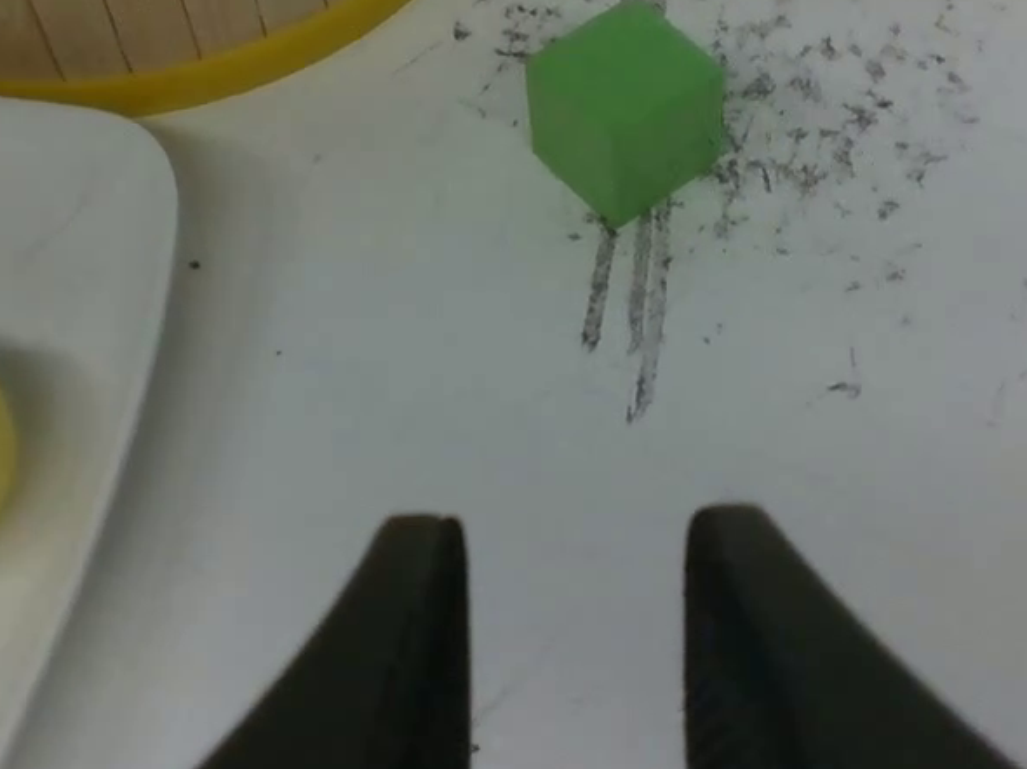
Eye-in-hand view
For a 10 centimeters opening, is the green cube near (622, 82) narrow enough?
yes
